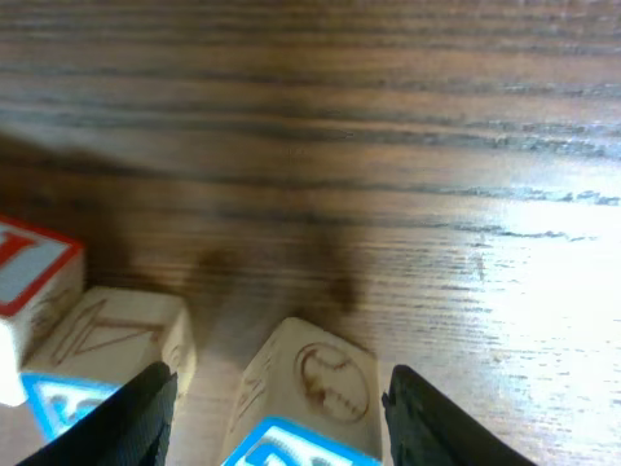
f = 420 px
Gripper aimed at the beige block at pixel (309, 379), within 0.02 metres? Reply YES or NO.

YES

